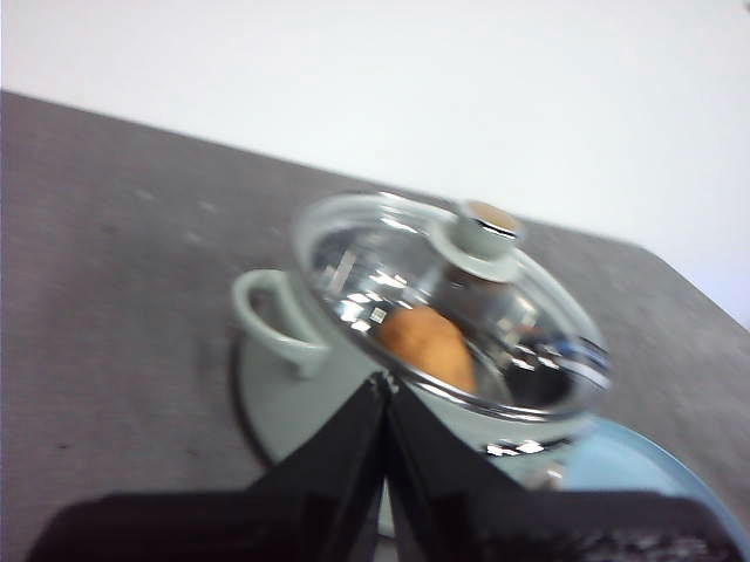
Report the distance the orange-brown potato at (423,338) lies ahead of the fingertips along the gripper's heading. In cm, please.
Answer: 21.2
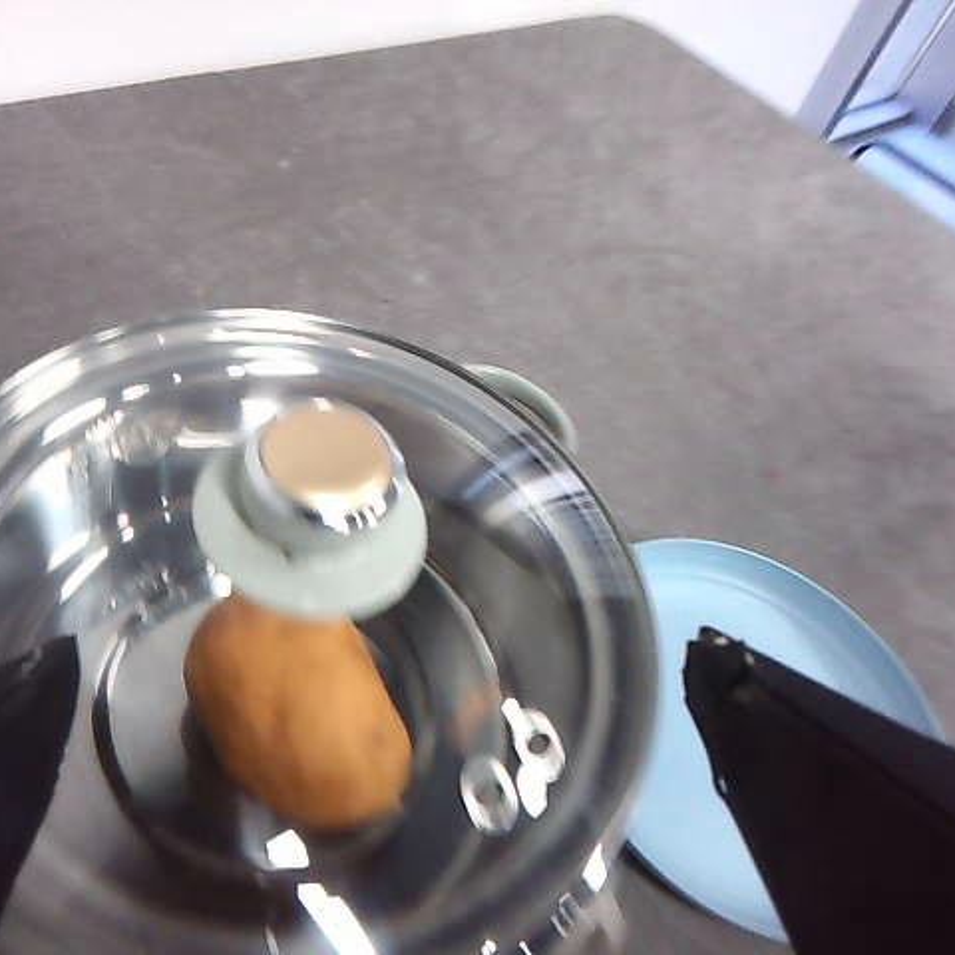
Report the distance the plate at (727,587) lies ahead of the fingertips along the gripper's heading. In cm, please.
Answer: 33.6
